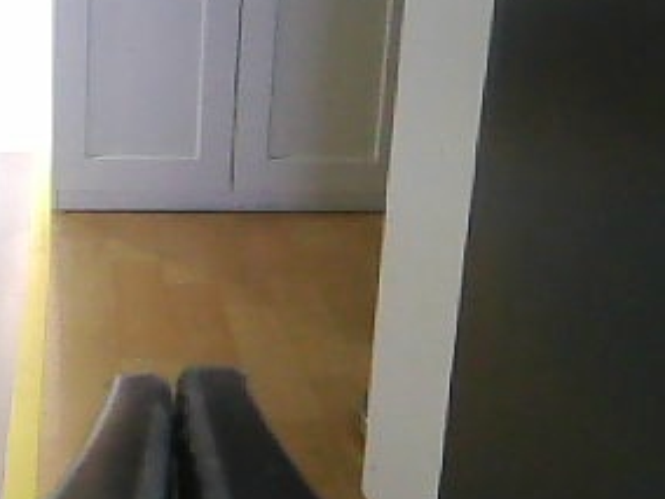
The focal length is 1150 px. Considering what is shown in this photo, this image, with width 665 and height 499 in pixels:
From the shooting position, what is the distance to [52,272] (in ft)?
8.38

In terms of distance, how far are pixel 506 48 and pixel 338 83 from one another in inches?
70.68

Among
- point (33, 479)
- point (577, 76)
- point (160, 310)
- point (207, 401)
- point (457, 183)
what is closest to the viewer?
point (207, 401)

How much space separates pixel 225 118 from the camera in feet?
9.51

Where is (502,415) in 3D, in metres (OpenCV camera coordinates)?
(0.164, 0.162, 1.189)

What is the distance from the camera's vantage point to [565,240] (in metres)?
1.03

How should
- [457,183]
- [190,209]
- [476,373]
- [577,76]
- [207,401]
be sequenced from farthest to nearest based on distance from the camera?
1. [190,209]
2. [457,183]
3. [476,373]
4. [577,76]
5. [207,401]

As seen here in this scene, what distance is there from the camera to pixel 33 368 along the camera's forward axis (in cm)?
214.9

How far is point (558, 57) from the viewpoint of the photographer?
3.403ft

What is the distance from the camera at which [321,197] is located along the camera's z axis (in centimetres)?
303.0

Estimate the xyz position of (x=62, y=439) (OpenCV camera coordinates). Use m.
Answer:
(-0.456, 0.323, 1.931)

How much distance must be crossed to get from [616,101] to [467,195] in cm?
47.8

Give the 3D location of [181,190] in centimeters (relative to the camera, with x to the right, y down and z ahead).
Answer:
(-39.0, -15.0, 295.5)

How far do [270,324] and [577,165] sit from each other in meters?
1.44

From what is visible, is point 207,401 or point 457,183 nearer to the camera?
point 207,401

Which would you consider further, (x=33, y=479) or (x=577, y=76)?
(x=33, y=479)

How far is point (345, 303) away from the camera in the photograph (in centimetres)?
250.5

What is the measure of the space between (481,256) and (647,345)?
34.1 cm

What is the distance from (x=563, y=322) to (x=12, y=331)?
150.9 centimetres

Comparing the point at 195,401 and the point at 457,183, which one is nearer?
the point at 195,401

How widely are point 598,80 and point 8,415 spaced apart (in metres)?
1.36

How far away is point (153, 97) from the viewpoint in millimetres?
2854

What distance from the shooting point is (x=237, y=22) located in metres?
2.81
